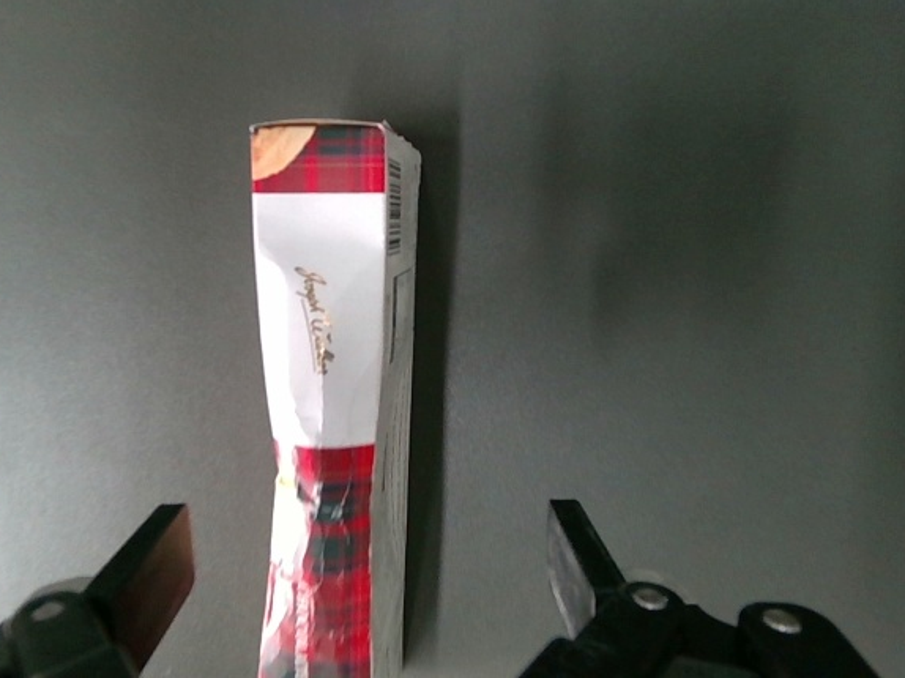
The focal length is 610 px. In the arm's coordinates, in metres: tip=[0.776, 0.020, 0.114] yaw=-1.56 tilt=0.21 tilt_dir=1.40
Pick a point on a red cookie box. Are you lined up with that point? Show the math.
Red cookie box: pixel (330, 394)
Going straight down, the gripper lands at: (381, 476)
Offset right in the image ~ -0.013 m
Offset up in the image ~ 0.026 m
Image right, in the arm's axes = (cos(yaw), sin(yaw)) = (cos(-1.56), sin(-1.56)) = (0.011, -1.000)
Image up, in the arm's axes = (-sin(yaw), cos(yaw)) = (1.000, 0.011)
Move = offset right * image right + offset up * image up = -0.013 * (0.011, -1.000) + 0.026 * (1.000, 0.011) = (0.026, 0.013) m
New position = tip + move = (0.776, 0.020) + (0.026, 0.013) = (0.802, 0.033) m
Length of the move = sqrt(0.026**2 + 0.013**2) = 0.029 m
Lined up (within 0.02 m)? 0.029 >= 0.02, so no
